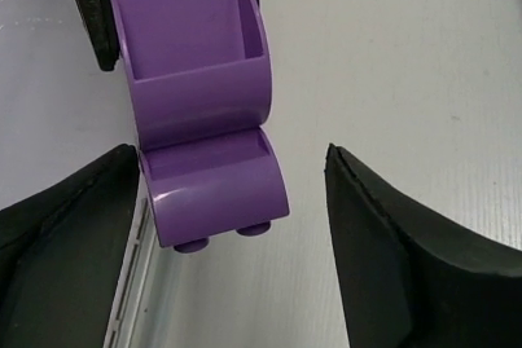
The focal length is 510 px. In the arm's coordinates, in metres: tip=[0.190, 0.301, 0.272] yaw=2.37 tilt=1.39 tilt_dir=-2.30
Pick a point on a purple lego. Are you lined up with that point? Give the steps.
Purple lego: at (193, 42)
Spot straight below the gripper: (231, 158)
Error right in the image ≈ 0.000 m
Error up in the image ≈ 0.016 m
Image right, in the arm's axes = (cos(yaw), sin(yaw)) = (cos(2.37), sin(2.37)) = (-0.717, 0.697)
Image up, in the arm's axes = (-sin(yaw), cos(yaw)) = (-0.697, -0.717)
Move = error right × image right + error up × image up = 0.000 × (-0.717, 0.697) + 0.016 × (-0.697, -0.717) = (-0.011, -0.011) m
Target = tip + move = (0.190, 0.301) + (-0.011, -0.011) = (0.179, 0.290) m
Distance to move = √((-0.011)² + (-0.011)²) = 0.016 m
Lined up (within 0.02 m)? 0.016 < 0.02, so yes
